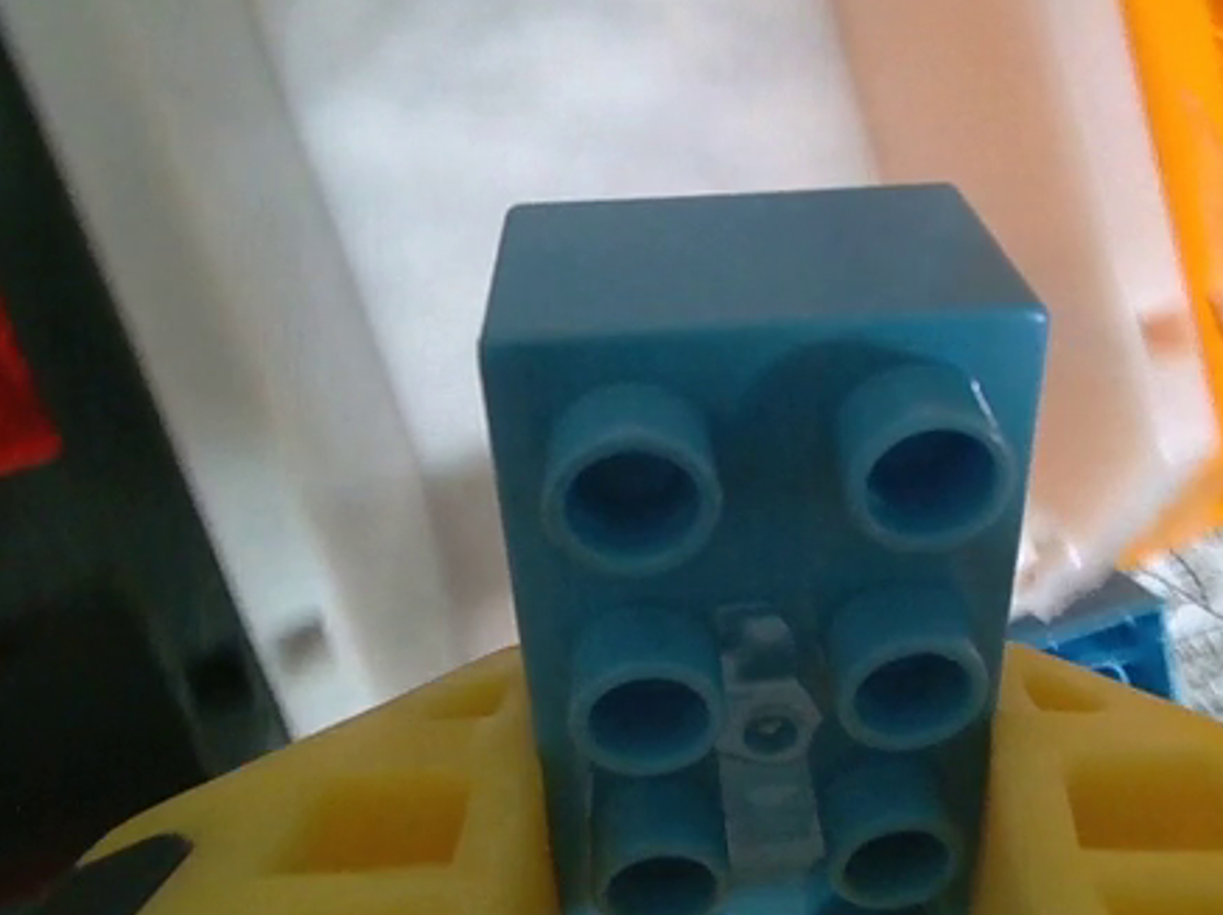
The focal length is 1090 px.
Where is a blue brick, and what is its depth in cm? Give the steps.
Pixel: (762, 401)
Edges: (516, 598), (1011, 572)
Span in pixels = √((1011 - 516)² + (598 - 572)²) = 496 px
Physical span ≈ 3.1 cm
Depth = focal length · physical span / span in pixels = 1090 · 3.1 / 496 = 6.8 cm
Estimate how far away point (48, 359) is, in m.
0.113
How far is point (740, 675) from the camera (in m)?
0.072
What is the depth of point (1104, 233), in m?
0.135
